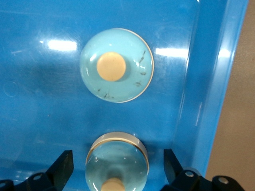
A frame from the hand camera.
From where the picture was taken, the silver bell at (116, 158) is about 13 cm away.
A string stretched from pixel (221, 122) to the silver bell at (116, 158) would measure 11 cm.
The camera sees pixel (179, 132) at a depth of 15 cm.
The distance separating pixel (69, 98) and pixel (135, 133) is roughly 8 cm.
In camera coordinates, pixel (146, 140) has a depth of 16 cm.
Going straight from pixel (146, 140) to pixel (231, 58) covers 11 cm.
